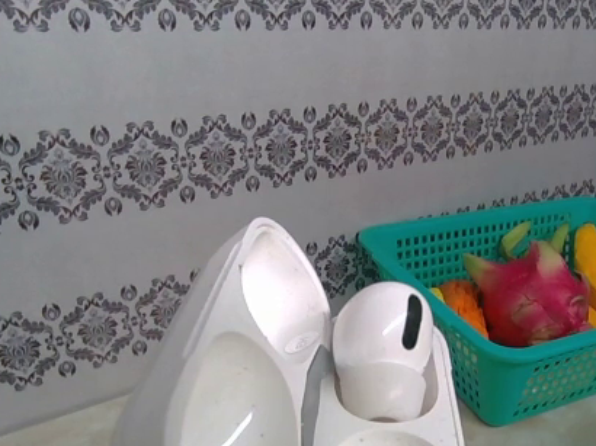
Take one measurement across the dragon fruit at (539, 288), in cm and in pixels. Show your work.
Actual size ≈ 9.5 cm
Edge pixels: (483, 304), (580, 277)
Size in pixels = √((580 - 483)² + (304 - 277)²) = 101 px
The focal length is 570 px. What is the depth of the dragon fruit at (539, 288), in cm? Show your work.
Distance = focal length × actual size / size in pixels = 570 × 9.5 / 101 = 53.6 cm
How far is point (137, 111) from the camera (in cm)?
43.3
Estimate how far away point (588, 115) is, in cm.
75.2
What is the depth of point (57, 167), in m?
0.416
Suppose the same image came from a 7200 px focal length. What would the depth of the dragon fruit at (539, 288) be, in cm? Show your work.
Distance = focal length × actual size / size in pixels = 7200 × 9.5 / 101 = 677.2 cm
